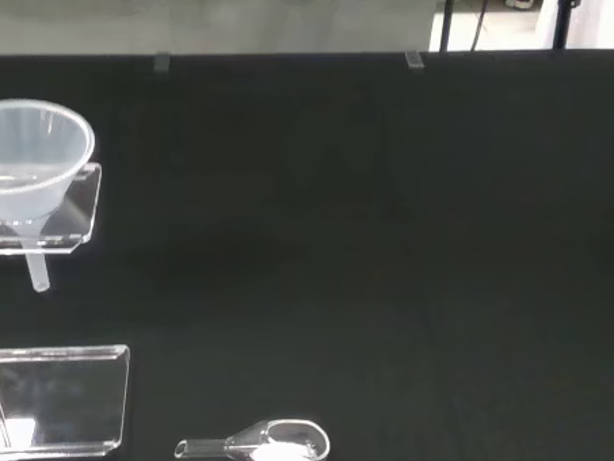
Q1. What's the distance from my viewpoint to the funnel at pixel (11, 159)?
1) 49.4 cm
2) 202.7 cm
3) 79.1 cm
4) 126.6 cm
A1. 1

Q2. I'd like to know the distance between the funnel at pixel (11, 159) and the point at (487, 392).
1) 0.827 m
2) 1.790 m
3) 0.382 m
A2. 3

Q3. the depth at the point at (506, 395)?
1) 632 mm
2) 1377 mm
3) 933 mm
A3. 1

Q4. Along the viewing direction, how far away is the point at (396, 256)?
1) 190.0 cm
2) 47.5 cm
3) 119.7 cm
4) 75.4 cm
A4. 4

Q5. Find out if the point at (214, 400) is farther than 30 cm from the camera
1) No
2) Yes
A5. 2

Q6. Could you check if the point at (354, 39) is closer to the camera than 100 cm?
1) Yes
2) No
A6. 2

